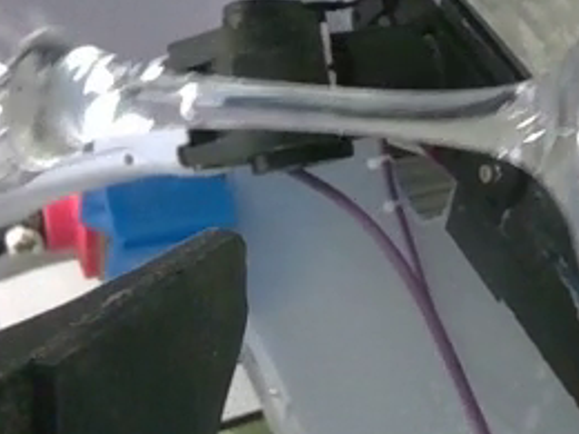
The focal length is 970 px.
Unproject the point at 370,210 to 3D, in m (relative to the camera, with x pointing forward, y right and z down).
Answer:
(0.701, 0.059, -0.005)

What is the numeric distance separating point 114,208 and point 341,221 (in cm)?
28.9

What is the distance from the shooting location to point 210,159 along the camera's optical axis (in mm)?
512

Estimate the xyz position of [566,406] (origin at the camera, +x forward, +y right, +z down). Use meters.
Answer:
(0.512, 0.148, 0.103)

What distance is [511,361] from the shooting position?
1.827 ft

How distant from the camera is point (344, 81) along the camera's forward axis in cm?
52.8

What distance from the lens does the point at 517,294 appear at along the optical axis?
53.5cm

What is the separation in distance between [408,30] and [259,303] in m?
0.480

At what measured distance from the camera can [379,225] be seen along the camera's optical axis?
68.9 cm

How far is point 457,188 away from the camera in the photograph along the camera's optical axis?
574 mm

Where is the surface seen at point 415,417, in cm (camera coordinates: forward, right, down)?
(69.9, 9.0, 14.2)

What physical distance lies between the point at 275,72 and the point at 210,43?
0.036 meters

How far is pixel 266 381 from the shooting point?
991mm

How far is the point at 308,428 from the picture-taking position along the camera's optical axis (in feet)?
3.021

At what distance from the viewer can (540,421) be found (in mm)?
541
